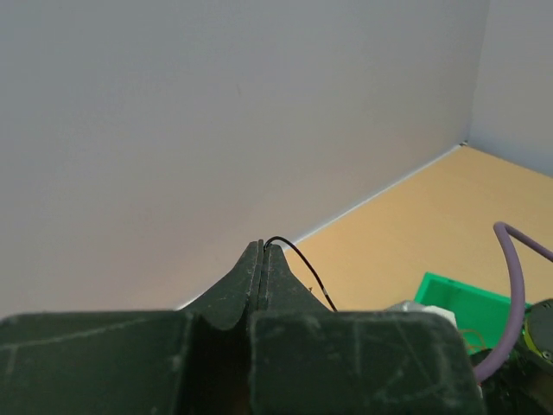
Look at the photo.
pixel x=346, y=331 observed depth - 33 mm.
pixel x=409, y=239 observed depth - 629 mm.
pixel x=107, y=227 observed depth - 486 mm.
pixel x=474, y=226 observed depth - 617 mm.
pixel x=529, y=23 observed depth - 601 mm.
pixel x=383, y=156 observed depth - 701 mm.
